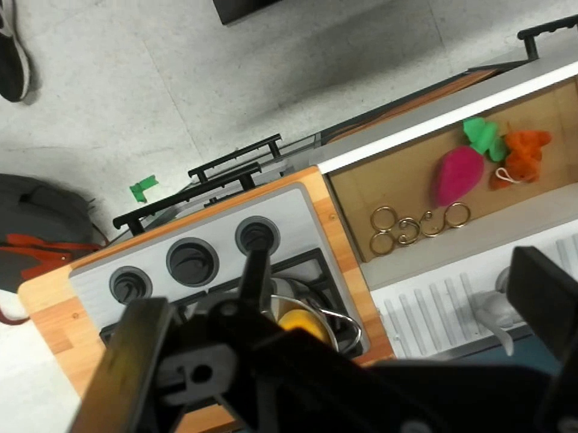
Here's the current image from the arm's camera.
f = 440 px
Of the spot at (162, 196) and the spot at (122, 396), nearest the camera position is the spot at (122, 396).
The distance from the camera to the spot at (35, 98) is 103.6 centimetres.
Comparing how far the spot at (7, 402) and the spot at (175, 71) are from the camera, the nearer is the spot at (175, 71).
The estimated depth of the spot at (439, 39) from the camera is 93.2 centimetres.
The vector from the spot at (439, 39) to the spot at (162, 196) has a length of 72.3 centimetres.
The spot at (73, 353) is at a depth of 56.1 centimetres.
